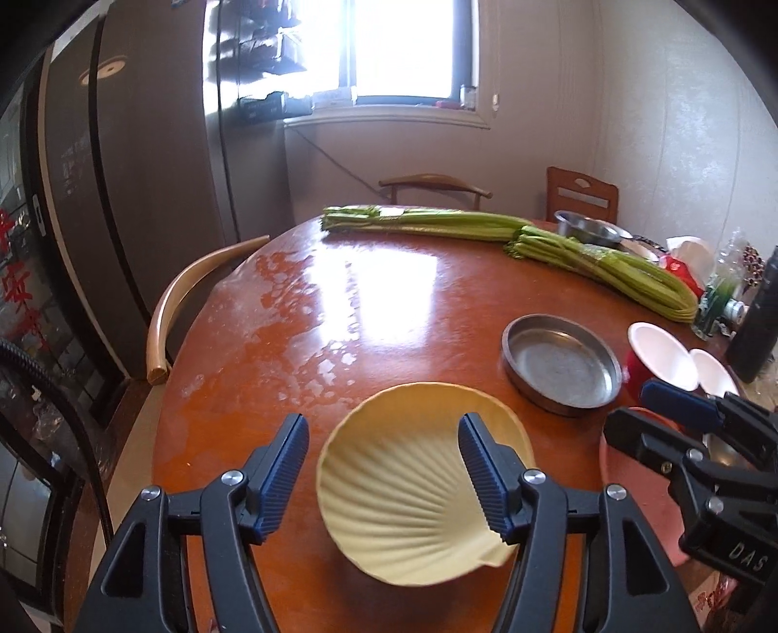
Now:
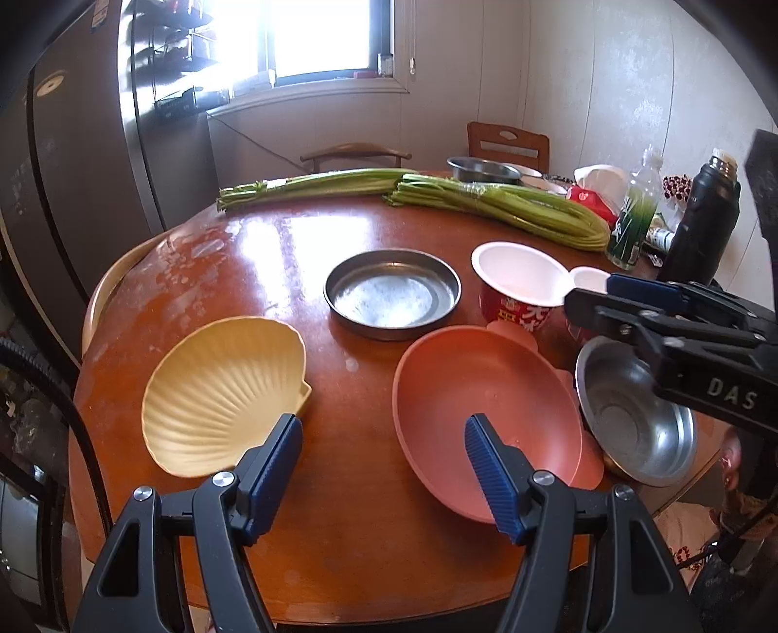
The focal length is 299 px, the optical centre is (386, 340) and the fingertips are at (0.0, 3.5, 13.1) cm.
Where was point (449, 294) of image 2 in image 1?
[603, 371]
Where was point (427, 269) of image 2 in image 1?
[584, 343]
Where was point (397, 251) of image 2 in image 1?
[555, 319]
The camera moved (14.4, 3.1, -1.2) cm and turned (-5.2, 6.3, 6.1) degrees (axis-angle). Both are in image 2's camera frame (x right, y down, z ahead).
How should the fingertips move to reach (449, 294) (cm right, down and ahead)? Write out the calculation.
In image 1: (603, 371)
Lens distortion: too large to triangulate
Estimated depth ≈ 30.5 cm
Right of the camera = (x − centre x) × depth / focal length = (449 − 386) × 30.5 / 299 = 6.4 cm
Down from the camera = (y − centre y) × depth / focal length = (294 − 340) × 30.5 / 299 = -4.7 cm
Offset = (right, down, depth) − fingertips = (6.4, -4.7, 30.5) − (0.0, 3.5, 13.1) = (6.4, -8.2, 17.4) cm
Would closing now pinch that exact spot? no
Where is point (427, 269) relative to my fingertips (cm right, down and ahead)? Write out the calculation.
In image 1: (584, 343)
Lens distortion: too large to triangulate
Estimated depth ≈ 33.4 cm
Right of the camera ≈ 4.7 cm
Down from the camera ≈ -8.1 cm
Offset = (right, down, depth) − fingertips = (4.7, -8.1, 33.4) − (0.0, 3.5, 13.1) = (4.7, -11.6, 20.3) cm
Would closing now pinch that exact spot? no
